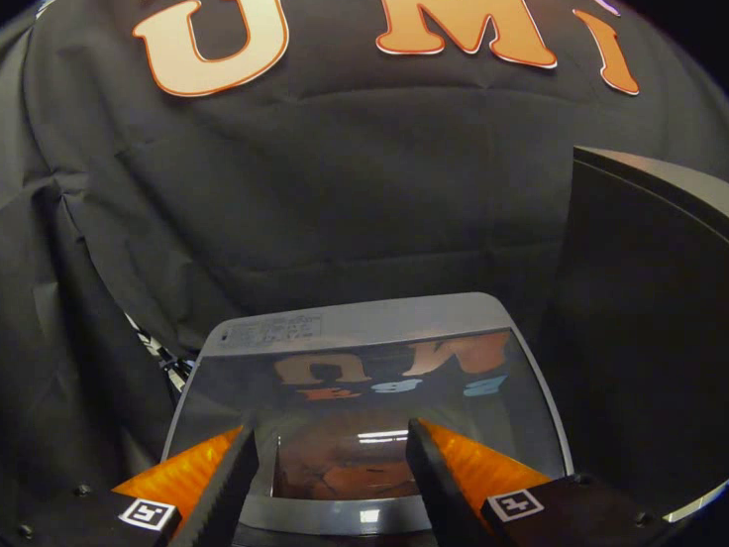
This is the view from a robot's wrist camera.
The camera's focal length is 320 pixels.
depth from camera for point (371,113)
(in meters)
Depth: 0.489 m.
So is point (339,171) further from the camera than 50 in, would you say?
no
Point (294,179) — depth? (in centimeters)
Estimated at 55.0 cm.
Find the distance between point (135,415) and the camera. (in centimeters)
Maybe 56.6 cm.
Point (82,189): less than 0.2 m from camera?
no
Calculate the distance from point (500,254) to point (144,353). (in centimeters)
Estimated: 88.0 cm.
